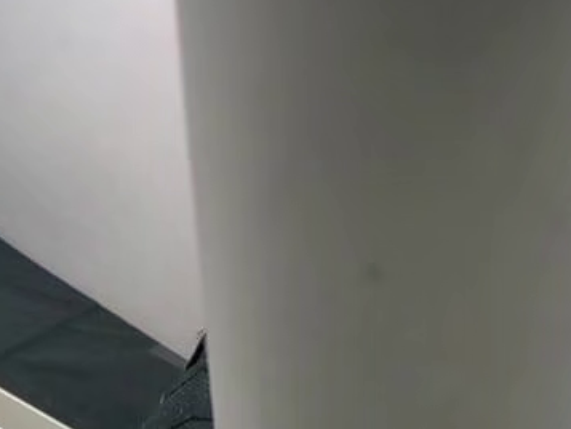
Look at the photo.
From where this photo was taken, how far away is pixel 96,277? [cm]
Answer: It's 72 centimeters away.
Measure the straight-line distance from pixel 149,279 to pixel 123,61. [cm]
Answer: Looks like 23 centimeters.
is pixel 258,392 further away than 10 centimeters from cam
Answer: No.
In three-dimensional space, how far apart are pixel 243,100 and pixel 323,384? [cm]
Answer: Somewhere around 2 centimeters.
